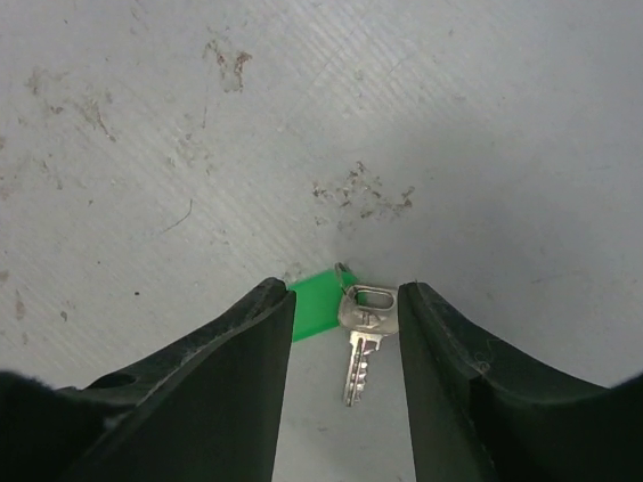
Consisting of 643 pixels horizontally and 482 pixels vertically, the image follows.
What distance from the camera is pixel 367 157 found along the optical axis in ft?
0.602

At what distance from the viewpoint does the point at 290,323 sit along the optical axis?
151 millimetres

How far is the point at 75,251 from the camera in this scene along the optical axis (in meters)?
0.212

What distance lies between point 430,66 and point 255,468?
140mm

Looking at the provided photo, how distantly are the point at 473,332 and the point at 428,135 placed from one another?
0.100m

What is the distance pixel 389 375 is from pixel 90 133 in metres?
0.153

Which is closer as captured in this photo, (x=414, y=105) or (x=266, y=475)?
(x=266, y=475)

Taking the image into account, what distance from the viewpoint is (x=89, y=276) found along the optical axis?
21.3 centimetres

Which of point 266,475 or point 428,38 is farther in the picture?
point 428,38

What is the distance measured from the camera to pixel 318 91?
18.2cm

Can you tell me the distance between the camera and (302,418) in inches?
8.22

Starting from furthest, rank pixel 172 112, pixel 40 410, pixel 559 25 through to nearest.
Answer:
pixel 172 112, pixel 559 25, pixel 40 410

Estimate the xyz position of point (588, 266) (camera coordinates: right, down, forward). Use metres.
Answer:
(0.099, 0.009, 0.177)

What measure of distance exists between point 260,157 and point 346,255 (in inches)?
1.96

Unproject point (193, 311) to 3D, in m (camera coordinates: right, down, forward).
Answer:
(-0.052, 0.029, 0.208)

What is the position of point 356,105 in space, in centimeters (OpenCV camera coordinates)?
(1.3, -5.0, 18.1)

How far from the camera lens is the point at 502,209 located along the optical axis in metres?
0.179

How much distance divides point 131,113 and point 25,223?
68mm

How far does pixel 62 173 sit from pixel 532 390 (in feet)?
0.656

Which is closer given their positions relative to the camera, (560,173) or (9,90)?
(560,173)

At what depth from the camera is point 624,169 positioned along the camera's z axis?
0.168 metres

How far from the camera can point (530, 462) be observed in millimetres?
52

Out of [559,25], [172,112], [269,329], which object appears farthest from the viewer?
[172,112]
